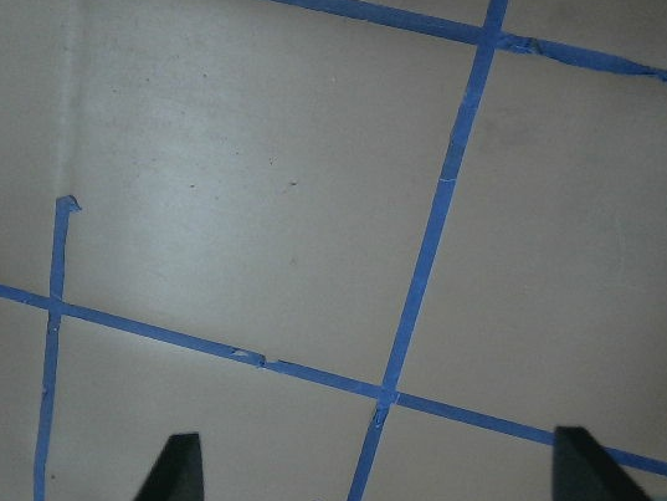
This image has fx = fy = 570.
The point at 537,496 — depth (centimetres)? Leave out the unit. 40.8
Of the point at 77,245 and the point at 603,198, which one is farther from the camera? point at 77,245
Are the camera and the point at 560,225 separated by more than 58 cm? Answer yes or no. no
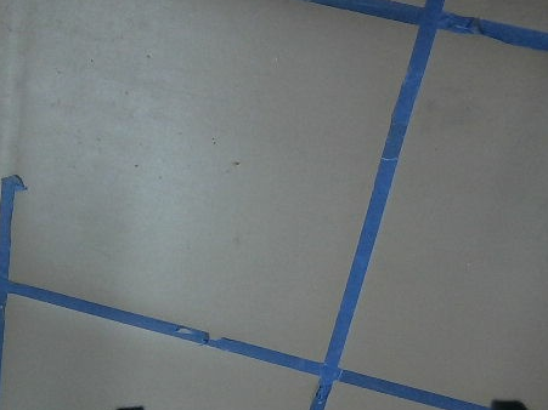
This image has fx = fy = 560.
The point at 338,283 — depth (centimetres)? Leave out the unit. 37.3
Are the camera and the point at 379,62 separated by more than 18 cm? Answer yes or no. yes
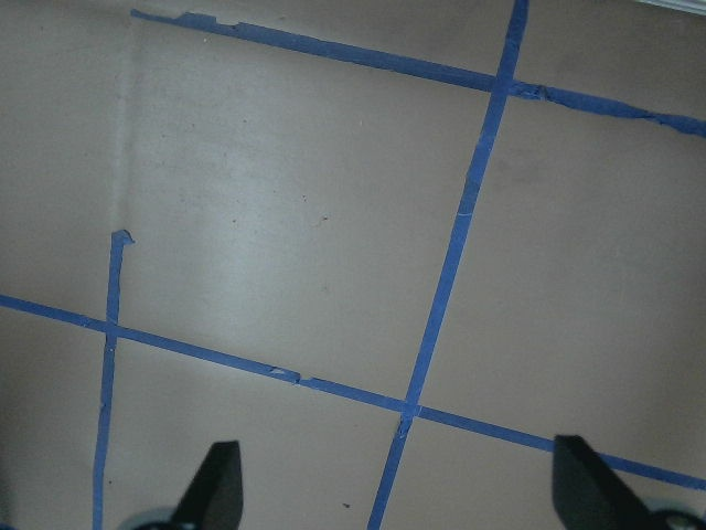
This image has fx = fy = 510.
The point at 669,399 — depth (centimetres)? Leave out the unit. 36.1
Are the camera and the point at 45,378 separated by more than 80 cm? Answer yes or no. no
